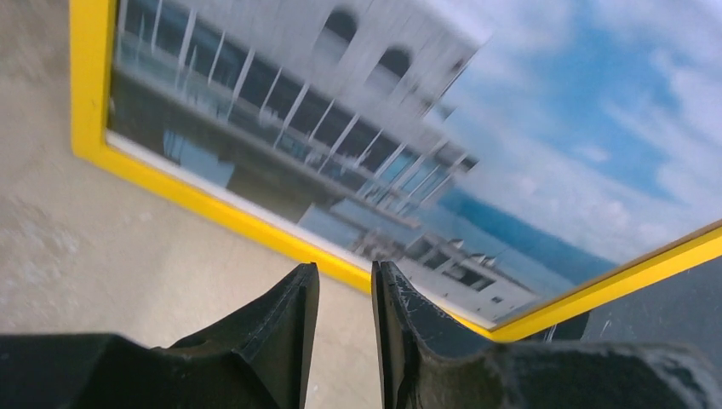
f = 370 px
Q: How far off is pixel (x=376, y=204) from whoever took this picture? I need it in mm. Answer in JSON.
A: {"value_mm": 286}
Q: What's the camera depth reading for pixel (x=189, y=80)? I need it in mm. Answer in JSON.
A: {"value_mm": 233}
Q: Checking: how far is pixel (x=663, y=231) from my camera right now? I need it in mm. Answer in JSON.
A: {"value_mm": 257}
Q: What depth does the camera see pixel (x=649, y=309) at? I need it in mm. Answer in JSON.
A: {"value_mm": 488}
Q: what's the real distance pixel (x=649, y=309) to pixel (x=189, y=80)
I need it in mm. Answer in JSON.
A: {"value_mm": 598}
Q: How much extra depth does pixel (x=17, y=83) have over pixel (x=382, y=273)? I need it in mm. Answer in JSON.
A: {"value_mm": 163}
Q: I'd like the distance from the camera to pixel (x=695, y=220). I need it in mm. Answer in JSON.
A: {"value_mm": 247}
